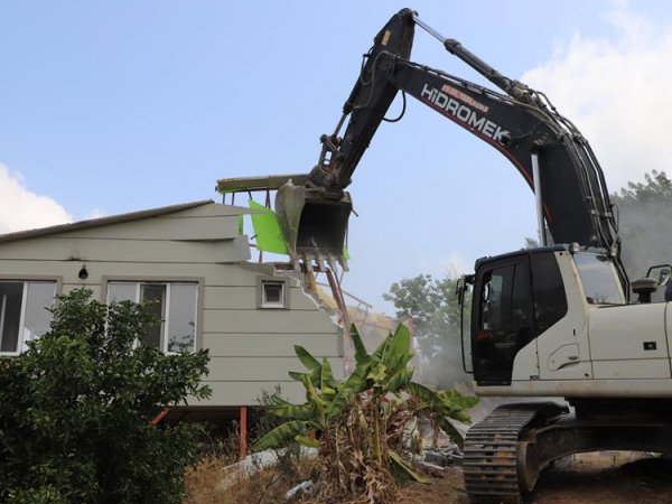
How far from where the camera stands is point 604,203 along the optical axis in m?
8.53

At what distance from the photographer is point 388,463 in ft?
25.8

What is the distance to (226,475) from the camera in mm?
9688

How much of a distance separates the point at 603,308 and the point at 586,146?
240 cm

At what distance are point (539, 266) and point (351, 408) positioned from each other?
105 inches

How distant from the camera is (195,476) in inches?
391

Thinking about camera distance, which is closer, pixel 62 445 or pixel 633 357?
pixel 62 445

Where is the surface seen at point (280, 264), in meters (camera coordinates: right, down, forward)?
(-1.14, 0.26, 14.05)

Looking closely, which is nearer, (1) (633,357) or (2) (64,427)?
(2) (64,427)

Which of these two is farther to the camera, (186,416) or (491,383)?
(186,416)

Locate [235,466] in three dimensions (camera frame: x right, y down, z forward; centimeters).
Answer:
(-148, 316, 1009)

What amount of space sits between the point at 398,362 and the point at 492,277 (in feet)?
5.14

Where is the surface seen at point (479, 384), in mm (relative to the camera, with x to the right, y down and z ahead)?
(1708, 1575, 8150)

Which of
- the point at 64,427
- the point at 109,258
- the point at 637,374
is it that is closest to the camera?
the point at 64,427

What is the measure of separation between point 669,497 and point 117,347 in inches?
240

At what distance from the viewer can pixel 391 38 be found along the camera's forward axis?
39.4ft

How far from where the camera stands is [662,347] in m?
6.86

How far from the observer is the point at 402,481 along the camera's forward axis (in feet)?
27.4

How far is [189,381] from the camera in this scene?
5904 millimetres

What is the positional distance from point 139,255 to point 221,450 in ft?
12.8

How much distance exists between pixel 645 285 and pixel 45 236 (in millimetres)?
10246

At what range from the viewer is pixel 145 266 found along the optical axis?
42.0 feet

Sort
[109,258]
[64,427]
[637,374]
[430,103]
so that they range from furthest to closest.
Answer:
[109,258] → [430,103] → [637,374] → [64,427]
